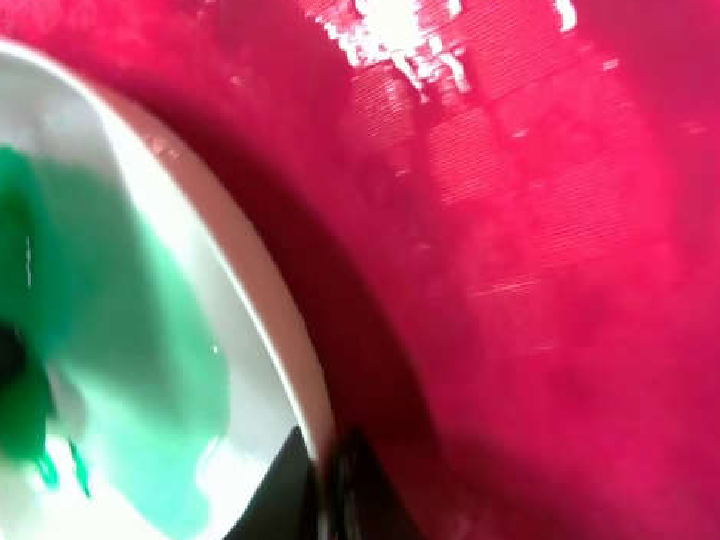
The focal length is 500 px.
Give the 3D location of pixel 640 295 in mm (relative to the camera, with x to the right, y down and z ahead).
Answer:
(36, 3, 67)

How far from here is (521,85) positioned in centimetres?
6.8

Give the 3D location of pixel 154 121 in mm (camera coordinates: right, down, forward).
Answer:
(-43, -32, 103)

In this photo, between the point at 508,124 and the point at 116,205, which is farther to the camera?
the point at 116,205

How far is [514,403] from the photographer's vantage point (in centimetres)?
8.0

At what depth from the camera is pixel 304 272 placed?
95 millimetres

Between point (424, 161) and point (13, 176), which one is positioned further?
point (13, 176)

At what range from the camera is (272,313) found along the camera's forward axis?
0.09m

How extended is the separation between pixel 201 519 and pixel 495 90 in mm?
130

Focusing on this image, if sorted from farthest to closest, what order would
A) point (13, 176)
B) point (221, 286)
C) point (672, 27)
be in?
1. point (13, 176)
2. point (221, 286)
3. point (672, 27)

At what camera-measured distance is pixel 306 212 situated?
0.09m

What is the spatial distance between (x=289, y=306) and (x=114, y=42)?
0.234 feet

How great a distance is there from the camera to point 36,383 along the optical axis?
0.17 meters

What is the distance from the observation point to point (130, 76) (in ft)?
0.35

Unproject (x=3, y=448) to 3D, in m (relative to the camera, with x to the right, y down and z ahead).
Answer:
(-0.120, 0.060, 0.160)

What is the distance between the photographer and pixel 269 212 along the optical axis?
0.10m

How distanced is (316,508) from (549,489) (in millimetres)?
37

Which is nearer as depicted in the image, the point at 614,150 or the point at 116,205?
the point at 614,150

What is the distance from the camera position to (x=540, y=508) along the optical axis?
82 millimetres

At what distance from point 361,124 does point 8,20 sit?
112mm

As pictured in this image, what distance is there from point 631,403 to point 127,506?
15.2 centimetres

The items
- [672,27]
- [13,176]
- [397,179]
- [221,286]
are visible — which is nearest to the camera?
[672,27]
